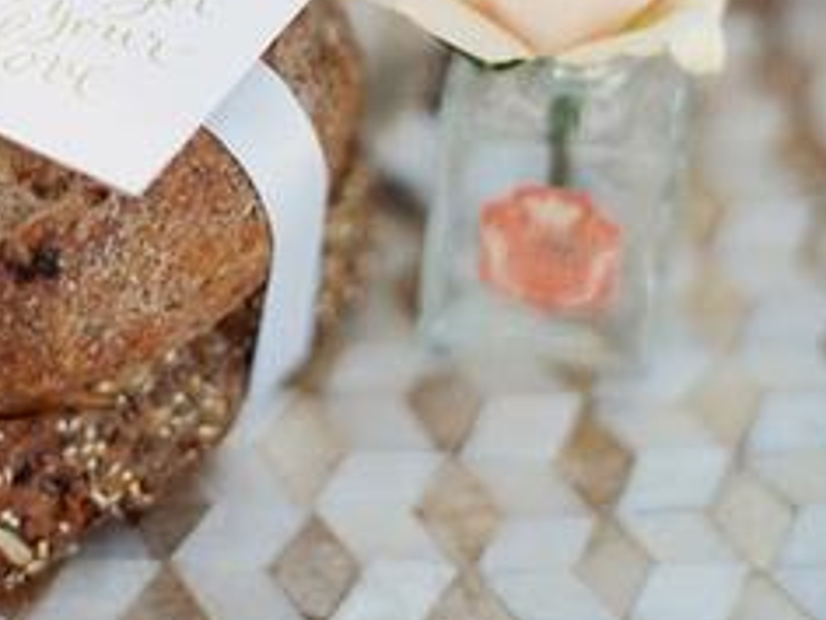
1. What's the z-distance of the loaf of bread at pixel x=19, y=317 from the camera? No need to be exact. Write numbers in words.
fifty-nine centimetres
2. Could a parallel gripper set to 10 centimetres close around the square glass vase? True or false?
true
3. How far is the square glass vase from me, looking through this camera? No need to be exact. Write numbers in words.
sixty-four centimetres
